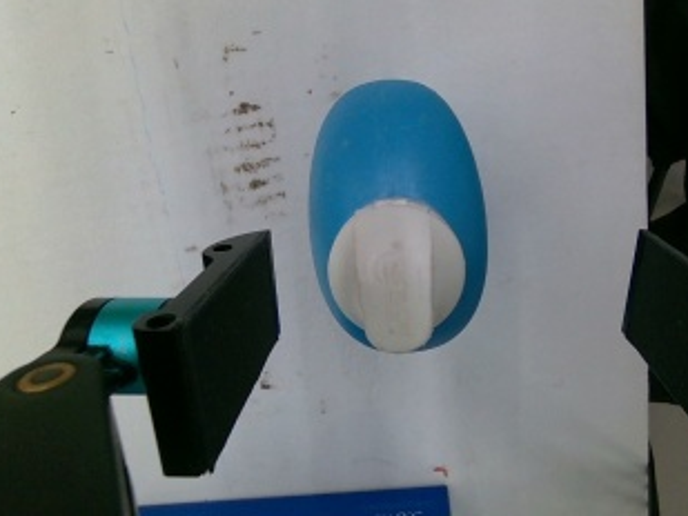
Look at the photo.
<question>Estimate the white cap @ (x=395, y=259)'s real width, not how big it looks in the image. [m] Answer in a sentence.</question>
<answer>Edge to edge, the white cap @ (x=395, y=259) spans 0.032 metres.</answer>
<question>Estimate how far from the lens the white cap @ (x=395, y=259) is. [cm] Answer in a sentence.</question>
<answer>The estimated depth of the white cap @ (x=395, y=259) from the camera is 10.8 centimetres.</answer>
